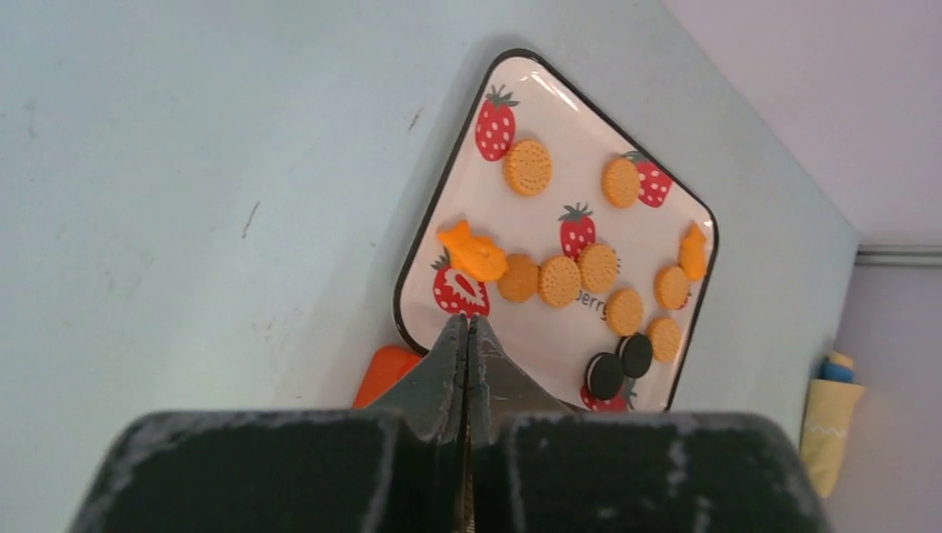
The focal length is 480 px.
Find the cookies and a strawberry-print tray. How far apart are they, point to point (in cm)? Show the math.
Cookies: pixel (558, 281), depth ≈ 42.9 cm
Strawberry-print tray: pixel (555, 133), depth ≈ 43.0 cm
Offset in the image plane ≈ 13.3 cm
Depth offset = 43.0 - 42.9 = 0.1 cm
Straight-line distance = sqrt(offset in the image plane^2 + depth offset^2) = sqrt(13.3^2 + 0.1^2) = 13.3 cm
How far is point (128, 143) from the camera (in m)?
0.269
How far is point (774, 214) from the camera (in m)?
0.641
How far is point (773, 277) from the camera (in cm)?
65.0
